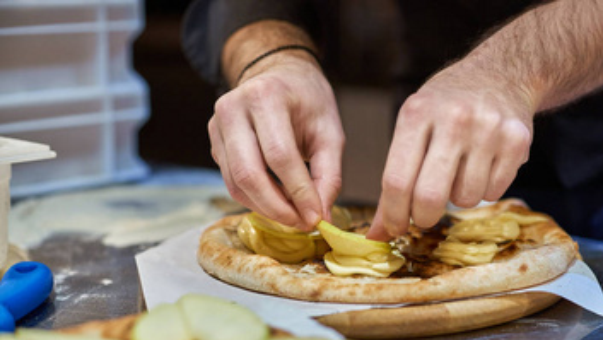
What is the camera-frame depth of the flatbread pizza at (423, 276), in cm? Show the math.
Edge pixels: (197, 259), (574, 262)
Actual size across the line of sight ≈ 24.9 cm
Apparent size = √((574 − 197)² + (262 − 259)²) = 377 px
Focal length ≈ 1700 px
Depth = focal length × actual size / apparent size = 1700 × 24.9 / 377 = 112.3 cm
